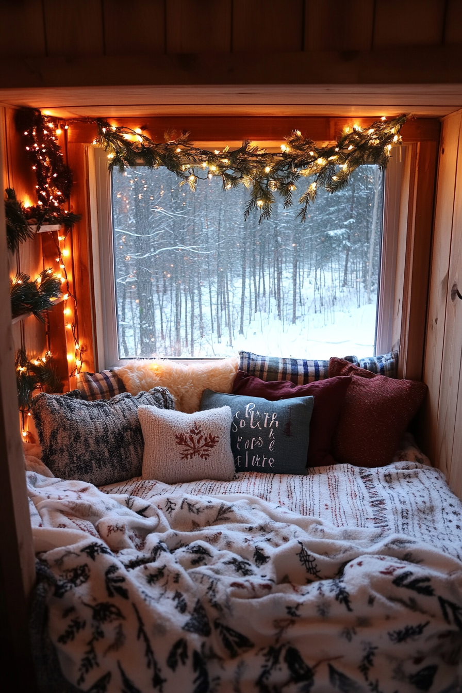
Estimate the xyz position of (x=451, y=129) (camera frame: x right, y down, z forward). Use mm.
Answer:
(895, -880, 2320)

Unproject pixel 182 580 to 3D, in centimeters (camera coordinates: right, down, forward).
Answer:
(-13, 63, 155)

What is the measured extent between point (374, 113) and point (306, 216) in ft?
1.84

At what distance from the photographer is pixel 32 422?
97.7 inches

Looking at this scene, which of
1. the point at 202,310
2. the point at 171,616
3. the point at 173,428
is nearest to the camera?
the point at 171,616

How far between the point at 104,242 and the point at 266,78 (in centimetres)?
135

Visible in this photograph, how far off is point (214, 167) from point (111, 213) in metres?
0.57

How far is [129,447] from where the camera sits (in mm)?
2314

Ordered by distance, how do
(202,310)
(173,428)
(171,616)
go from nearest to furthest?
(171,616) → (173,428) → (202,310)

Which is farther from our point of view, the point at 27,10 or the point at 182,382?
the point at 182,382

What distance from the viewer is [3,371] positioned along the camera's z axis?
136 cm

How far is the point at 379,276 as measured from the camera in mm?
2783

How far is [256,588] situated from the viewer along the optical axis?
60.8 inches

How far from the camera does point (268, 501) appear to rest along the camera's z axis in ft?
6.84

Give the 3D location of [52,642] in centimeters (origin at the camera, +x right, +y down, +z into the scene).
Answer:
(-45, 75, 144)

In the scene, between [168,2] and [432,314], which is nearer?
[168,2]

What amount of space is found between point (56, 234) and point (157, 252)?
0.47 meters

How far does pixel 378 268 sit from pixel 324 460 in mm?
978

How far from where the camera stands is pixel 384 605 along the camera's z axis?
4.92 ft

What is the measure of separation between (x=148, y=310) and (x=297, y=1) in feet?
5.23

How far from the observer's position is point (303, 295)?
2.81m

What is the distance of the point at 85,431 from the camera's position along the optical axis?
2.24m
